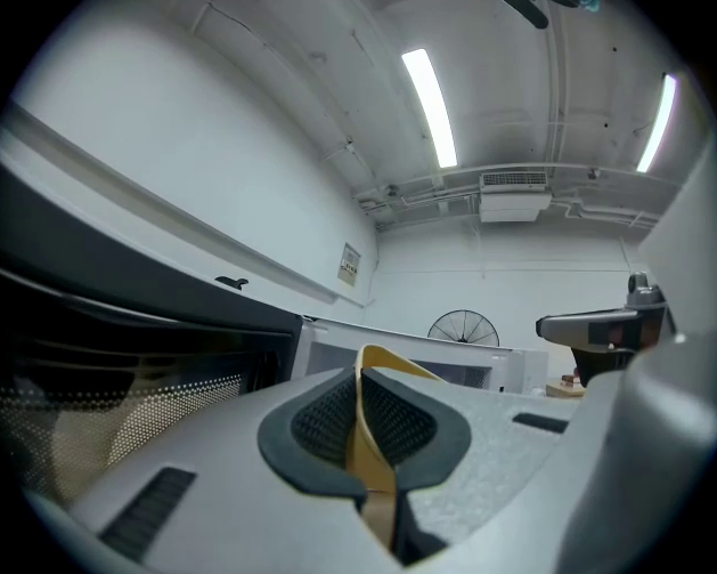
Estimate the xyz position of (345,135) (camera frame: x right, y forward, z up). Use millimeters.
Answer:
(-145, 1620, 1783)

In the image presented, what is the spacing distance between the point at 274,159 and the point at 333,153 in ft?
2.572

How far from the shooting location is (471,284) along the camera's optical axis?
230.3 cm

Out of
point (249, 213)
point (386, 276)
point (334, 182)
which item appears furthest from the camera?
point (386, 276)

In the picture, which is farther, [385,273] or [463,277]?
[385,273]

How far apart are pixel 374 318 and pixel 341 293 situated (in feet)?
2.708

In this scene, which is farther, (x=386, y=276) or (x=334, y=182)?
(x=386, y=276)

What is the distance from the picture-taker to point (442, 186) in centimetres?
222.6

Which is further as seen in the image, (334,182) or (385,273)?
(385,273)

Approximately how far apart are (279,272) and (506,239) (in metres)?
3.265

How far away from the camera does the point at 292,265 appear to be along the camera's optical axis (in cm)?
176.9

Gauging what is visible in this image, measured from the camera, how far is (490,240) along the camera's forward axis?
229.2 centimetres

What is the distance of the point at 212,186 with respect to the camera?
1.005m

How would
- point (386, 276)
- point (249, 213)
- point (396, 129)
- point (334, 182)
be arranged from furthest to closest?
point (386, 276)
point (334, 182)
point (396, 129)
point (249, 213)

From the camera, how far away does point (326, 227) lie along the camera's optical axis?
2170mm

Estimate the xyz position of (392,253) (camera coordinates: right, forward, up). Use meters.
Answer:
(0.650, 3.188, 0.629)

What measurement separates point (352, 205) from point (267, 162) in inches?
59.19

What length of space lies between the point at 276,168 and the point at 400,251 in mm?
2385

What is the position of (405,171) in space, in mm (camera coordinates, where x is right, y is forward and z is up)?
(713, 2276, 1755)

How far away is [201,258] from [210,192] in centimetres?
54.1

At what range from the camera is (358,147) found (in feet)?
6.552

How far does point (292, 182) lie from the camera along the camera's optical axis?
5.436 ft

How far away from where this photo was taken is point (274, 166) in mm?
1440
